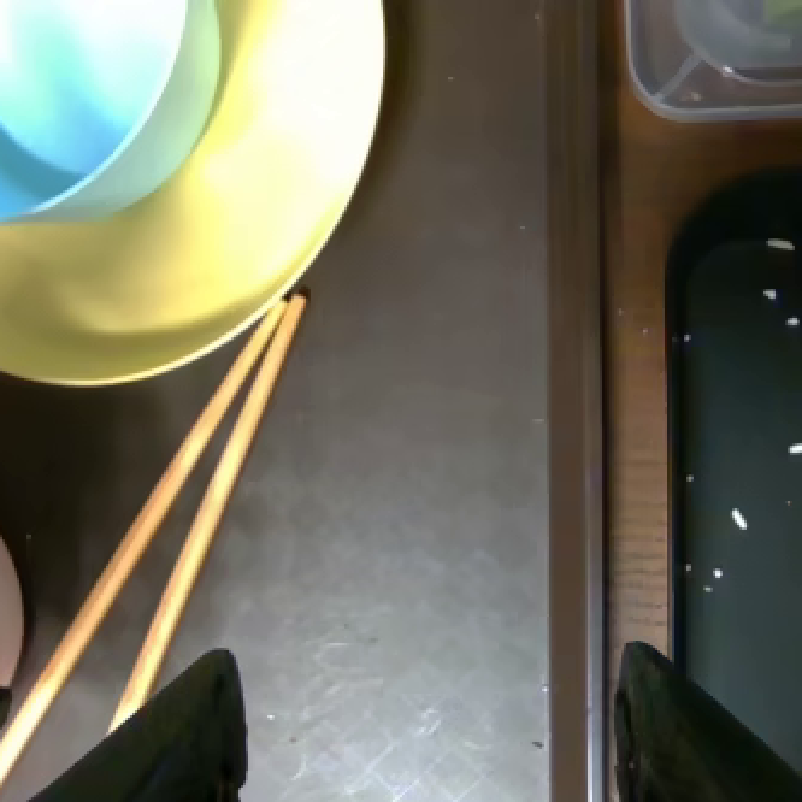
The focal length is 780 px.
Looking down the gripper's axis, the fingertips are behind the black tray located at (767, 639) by 10 centimeters.
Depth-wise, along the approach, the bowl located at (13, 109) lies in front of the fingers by 20 centimeters.
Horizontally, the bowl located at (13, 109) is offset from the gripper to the left.
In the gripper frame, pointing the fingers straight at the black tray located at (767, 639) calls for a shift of 10 centimeters right and 7 centimeters down.
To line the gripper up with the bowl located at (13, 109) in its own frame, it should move 13 centimeters left and 6 centimeters up.
